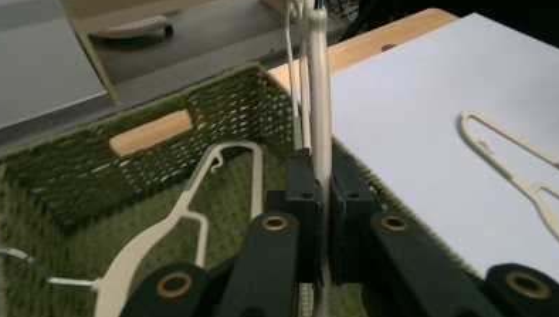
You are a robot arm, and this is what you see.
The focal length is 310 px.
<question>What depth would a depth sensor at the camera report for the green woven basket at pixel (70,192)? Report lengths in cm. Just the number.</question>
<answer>31.0</answer>
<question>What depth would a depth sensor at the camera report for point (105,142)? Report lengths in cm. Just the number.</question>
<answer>29.7</answer>
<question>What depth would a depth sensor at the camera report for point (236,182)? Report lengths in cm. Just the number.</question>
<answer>37.5</answer>
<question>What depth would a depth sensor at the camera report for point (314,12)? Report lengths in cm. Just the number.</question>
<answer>8.6</answer>
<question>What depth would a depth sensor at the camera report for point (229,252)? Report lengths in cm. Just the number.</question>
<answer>31.9</answer>
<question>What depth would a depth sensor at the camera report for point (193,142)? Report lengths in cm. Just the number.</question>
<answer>36.0</answer>
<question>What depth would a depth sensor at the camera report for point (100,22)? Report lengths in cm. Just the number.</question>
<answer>118.5</answer>
